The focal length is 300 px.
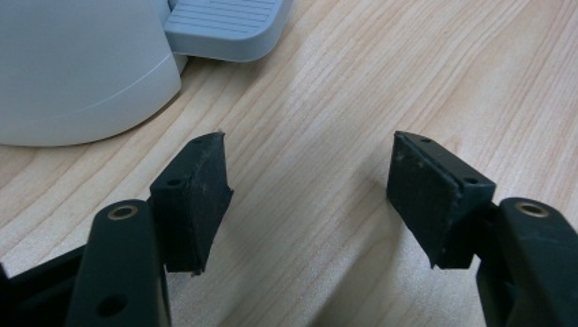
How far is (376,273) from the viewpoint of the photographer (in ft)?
0.31

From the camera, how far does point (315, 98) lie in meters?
0.13

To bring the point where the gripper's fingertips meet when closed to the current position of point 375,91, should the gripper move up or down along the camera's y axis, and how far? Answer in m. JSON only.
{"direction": "up", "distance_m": 0.033}

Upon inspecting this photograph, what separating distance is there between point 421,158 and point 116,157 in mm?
107

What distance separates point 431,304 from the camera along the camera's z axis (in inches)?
3.59

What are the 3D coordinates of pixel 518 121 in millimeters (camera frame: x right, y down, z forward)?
(95, -17, 122)

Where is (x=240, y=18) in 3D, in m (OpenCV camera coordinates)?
(-0.017, -0.052, 0.105)

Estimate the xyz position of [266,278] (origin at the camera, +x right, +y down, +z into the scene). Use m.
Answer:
(-0.007, 0.037, 0.094)

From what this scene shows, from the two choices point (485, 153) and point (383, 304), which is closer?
point (383, 304)

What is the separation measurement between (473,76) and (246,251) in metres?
0.12

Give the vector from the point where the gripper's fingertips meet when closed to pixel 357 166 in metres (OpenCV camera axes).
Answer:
(0.016, -0.001, 0.000)

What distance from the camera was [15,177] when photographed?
0.11 meters

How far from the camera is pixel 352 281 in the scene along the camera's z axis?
94mm

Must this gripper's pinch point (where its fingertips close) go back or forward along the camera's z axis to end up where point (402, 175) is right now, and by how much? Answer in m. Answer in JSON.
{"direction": "back", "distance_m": 0.024}

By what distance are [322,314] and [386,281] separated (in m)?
0.02

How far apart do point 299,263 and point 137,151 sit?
0.07 metres

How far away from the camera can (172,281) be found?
9.3 cm

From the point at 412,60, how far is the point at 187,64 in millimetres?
103

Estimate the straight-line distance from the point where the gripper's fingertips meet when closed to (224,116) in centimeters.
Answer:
4.3

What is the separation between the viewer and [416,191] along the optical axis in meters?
0.08

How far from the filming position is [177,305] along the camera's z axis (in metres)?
0.09

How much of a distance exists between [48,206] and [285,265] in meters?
0.09

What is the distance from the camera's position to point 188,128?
11.8 centimetres

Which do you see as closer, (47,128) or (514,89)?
(47,128)

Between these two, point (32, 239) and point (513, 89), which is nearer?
point (32, 239)
